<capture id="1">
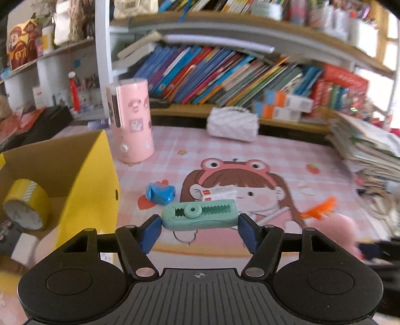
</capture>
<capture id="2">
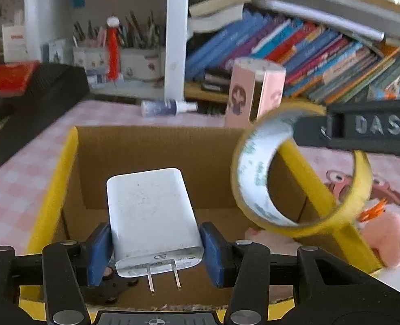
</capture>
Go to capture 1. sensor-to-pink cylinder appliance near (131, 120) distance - 313 mm.
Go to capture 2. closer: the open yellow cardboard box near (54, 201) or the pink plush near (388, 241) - The open yellow cardboard box.
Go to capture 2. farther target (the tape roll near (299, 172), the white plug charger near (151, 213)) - The tape roll.
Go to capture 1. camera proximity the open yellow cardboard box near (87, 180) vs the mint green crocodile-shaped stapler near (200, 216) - The mint green crocodile-shaped stapler.
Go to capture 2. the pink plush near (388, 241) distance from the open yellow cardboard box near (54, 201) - 371 mm.
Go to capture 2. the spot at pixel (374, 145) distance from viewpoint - 97 mm.
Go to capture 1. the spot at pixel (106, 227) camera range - 206 mm.
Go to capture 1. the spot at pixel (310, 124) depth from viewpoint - 496 mm.
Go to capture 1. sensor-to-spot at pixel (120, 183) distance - 317 mm.
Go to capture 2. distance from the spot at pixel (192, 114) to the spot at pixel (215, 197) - 294 mm.
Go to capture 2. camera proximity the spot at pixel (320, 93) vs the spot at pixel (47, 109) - The spot at pixel (47, 109).
